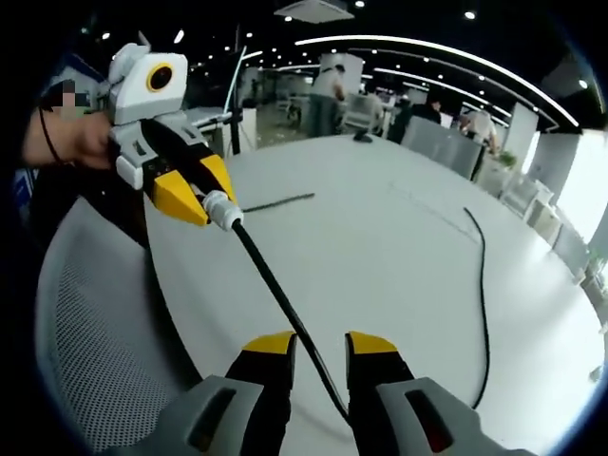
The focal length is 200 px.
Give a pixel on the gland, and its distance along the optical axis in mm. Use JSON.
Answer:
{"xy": [219, 208], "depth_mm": 123}

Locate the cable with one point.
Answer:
[275, 289]

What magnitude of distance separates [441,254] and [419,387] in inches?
14.55

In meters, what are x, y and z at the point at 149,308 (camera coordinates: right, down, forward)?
(-0.228, 0.101, 0.198)

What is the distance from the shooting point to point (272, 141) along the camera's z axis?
2998mm

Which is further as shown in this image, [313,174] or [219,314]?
[313,174]

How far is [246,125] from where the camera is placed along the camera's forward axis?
1.637m

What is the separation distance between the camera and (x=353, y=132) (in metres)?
2.716

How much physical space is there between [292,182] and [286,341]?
43.6 cm

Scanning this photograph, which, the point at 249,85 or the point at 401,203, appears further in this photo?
the point at 249,85

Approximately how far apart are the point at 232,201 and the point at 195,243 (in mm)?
224

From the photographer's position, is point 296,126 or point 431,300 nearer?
point 431,300

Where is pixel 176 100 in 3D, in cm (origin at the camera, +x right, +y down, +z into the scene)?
(-14.5, -14.4, 13.8)

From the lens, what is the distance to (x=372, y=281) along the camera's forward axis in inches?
11.11

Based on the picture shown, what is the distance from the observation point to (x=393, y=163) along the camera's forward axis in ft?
2.307

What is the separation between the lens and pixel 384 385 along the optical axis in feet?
0.164

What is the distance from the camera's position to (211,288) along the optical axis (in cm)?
24.4

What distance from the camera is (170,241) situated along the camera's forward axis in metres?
0.294

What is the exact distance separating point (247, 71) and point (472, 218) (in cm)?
545.5
